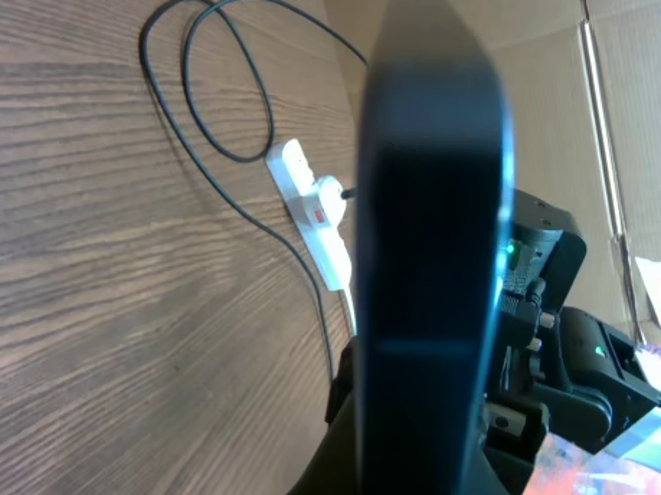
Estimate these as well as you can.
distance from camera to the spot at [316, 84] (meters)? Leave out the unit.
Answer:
0.761
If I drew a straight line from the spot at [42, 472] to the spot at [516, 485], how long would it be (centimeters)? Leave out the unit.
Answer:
24.0
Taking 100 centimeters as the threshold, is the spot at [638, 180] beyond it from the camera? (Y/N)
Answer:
N
